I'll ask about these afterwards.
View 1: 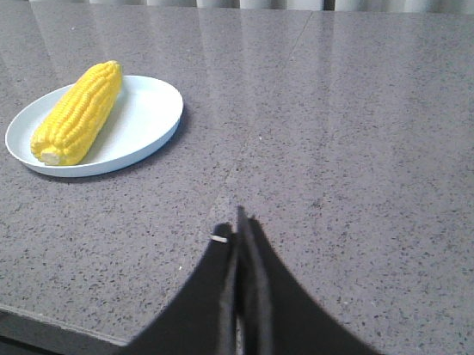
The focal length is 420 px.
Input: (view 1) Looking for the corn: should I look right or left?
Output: left
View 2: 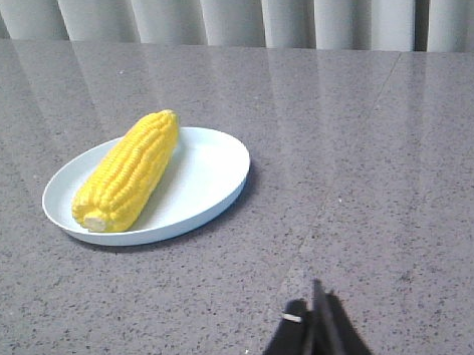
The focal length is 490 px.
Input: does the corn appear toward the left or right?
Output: left
